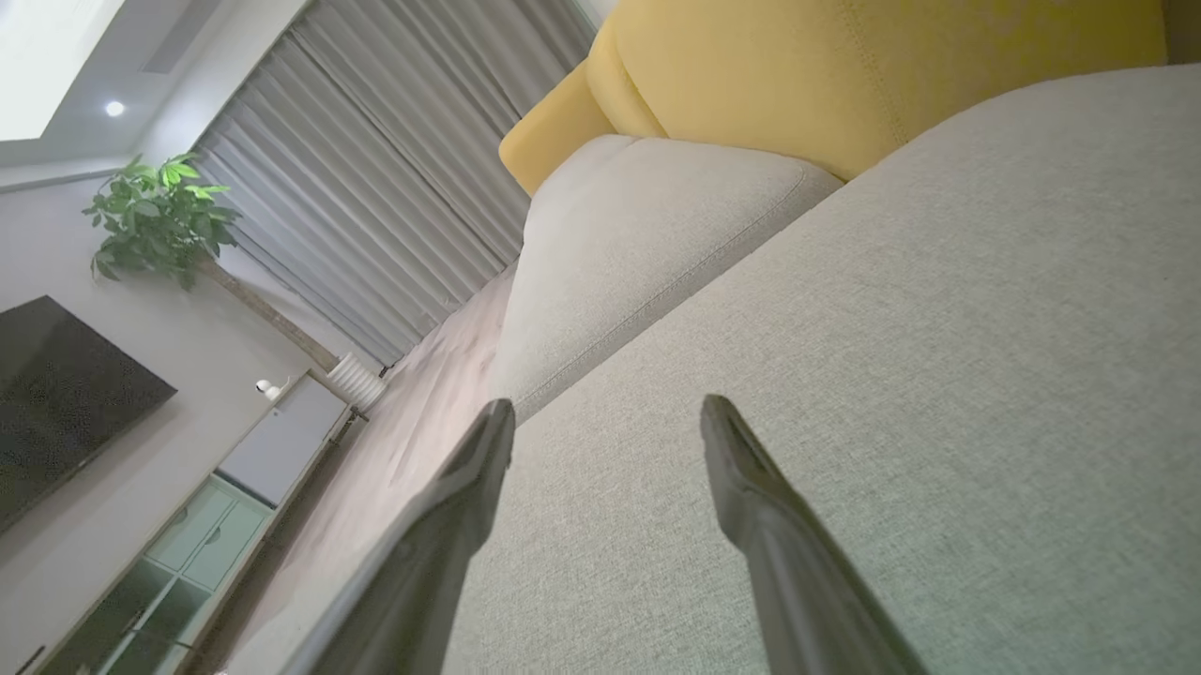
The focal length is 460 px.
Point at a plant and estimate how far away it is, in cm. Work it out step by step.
Location: (159, 217)
Endpoints: (104, 276), (202, 183)
Size in the image = √((202 - 104)² + (276 - 183)²) = 135 px
Real size ≈ 74.6 cm
Distance from the camera = focal length × real size / size in the image = 460 × 74.6 / 135 = 254.2 cm
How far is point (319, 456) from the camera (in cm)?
254.0
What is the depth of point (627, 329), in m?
0.569
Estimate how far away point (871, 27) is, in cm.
40.6
